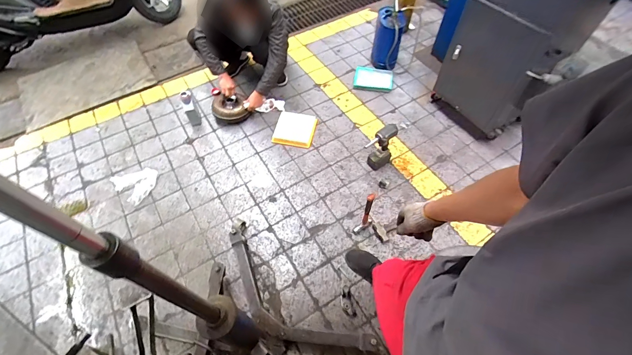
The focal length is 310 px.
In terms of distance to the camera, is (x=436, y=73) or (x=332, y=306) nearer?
(x=332, y=306)

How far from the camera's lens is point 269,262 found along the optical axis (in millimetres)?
1476

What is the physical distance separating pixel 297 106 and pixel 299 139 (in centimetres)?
31.2

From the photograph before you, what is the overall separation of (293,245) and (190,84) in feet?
4.630

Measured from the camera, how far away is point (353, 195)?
1.672 meters

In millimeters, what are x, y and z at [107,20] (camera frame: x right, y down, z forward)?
(-1528, -1149, 2269)

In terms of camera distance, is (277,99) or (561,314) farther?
(277,99)

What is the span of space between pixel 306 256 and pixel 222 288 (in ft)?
1.316

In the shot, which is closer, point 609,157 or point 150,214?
point 609,157

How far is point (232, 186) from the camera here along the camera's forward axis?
1713 mm

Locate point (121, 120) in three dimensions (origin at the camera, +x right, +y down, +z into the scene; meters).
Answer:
(-1.237, -0.361, 1.975)

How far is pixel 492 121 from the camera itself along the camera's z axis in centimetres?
176.9

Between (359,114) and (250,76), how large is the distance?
0.834m

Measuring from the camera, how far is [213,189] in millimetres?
1706

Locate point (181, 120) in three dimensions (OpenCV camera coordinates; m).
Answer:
(-0.862, -0.366, 1.983)

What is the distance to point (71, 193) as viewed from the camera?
5.541ft

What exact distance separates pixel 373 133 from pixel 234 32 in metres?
0.962

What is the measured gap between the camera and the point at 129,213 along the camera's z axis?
162.7 centimetres

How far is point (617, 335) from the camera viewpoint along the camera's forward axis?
8.75 inches

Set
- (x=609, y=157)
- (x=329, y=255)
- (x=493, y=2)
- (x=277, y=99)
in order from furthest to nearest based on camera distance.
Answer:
(x=277, y=99) > (x=329, y=255) > (x=493, y=2) > (x=609, y=157)

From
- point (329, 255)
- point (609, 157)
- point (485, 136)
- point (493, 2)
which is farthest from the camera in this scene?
point (485, 136)

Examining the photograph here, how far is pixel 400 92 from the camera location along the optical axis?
2.078m

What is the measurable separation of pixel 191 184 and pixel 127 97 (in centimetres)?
89.3
